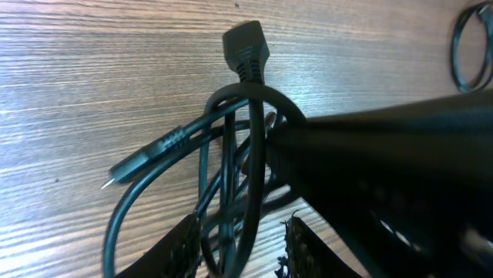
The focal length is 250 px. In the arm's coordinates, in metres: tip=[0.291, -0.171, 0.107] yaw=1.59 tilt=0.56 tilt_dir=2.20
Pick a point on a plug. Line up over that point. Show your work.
Plug: pixel (245, 47)
Spot straight below the gripper: (244, 228)
Error right in the image ≈ 0.010 m
Error up in the image ≈ 0.071 m
Image right, in the arm's axes = (cos(yaw), sin(yaw)) = (cos(1.59), sin(1.59)) = (-0.019, 1.000)
Image up, in the arm's axes = (-sin(yaw), cos(yaw)) = (-1.000, -0.019)
Move = error right · image right + error up · image up = 0.010 · (-0.019, 1.000) + 0.071 · (-1.000, -0.019) = (-0.071, 0.009) m
Target = tip + move = (0.291, -0.171) + (-0.071, 0.009) = (0.220, -0.162) m
Distance to move = √((-0.071)² + 0.009²) = 0.072 m
Lined up before moving (within 0.02 m)? 0.072 ≥ 0.02, so no
